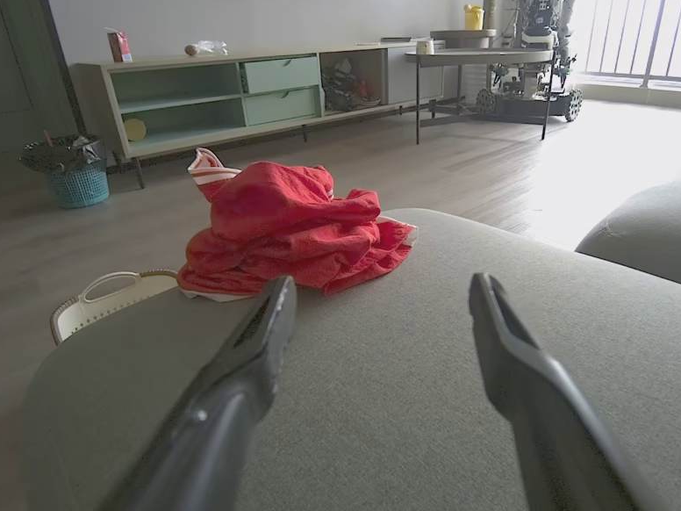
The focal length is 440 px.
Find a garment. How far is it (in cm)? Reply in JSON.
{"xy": [313, 236], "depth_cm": 38.2}
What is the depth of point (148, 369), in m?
0.33
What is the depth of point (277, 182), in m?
0.39
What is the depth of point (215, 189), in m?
0.44
